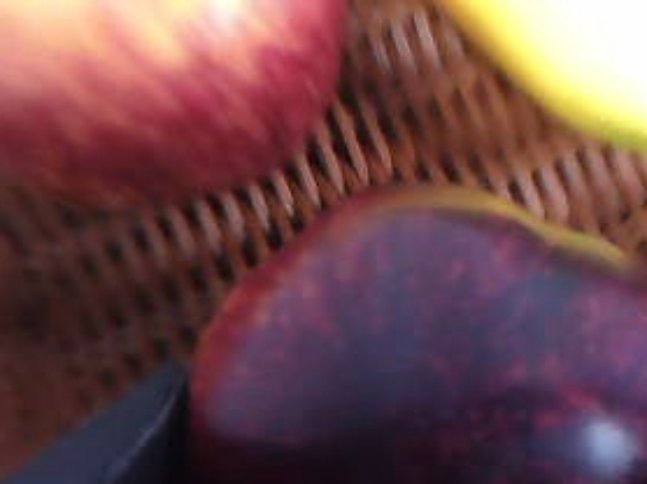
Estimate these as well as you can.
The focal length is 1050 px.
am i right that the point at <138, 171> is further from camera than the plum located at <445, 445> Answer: Yes
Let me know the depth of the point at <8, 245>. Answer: The depth is 8.4 inches.
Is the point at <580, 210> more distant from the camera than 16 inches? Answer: No
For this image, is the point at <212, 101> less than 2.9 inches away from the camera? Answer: No
